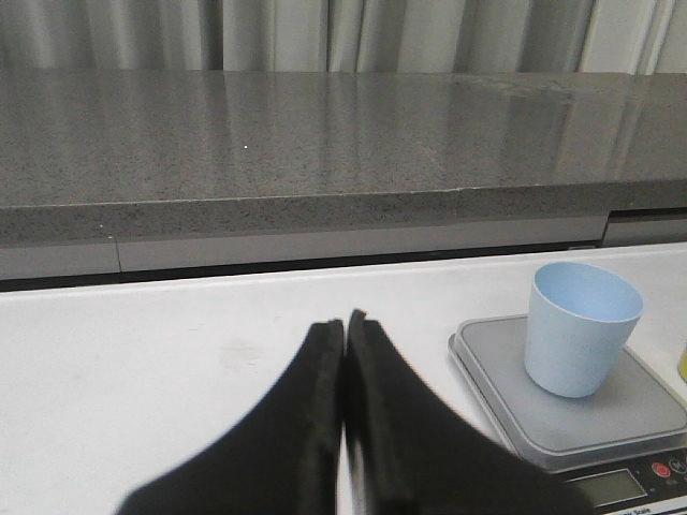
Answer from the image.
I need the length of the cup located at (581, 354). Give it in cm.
Looks like 10.0 centimeters.
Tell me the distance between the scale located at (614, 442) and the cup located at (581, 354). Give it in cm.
The distance is about 6.3 centimeters.
